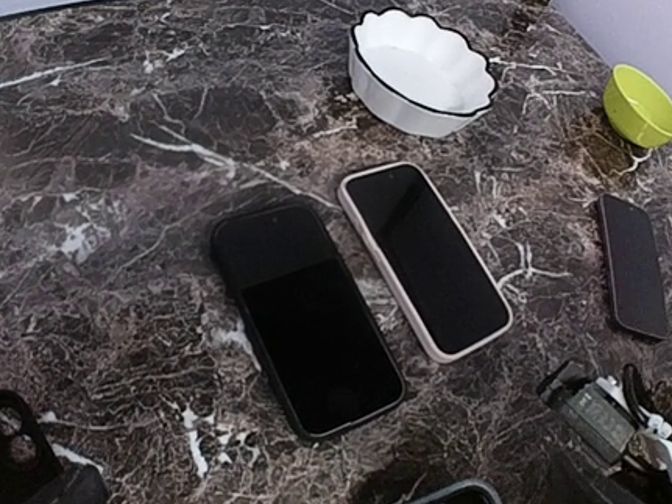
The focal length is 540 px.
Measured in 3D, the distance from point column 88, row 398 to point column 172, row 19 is 34 cm.
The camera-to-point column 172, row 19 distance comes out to 44 cm.
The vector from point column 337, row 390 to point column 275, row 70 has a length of 28 cm.
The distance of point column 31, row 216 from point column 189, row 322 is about 13 cm.
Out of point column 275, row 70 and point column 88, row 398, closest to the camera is point column 88, row 398.
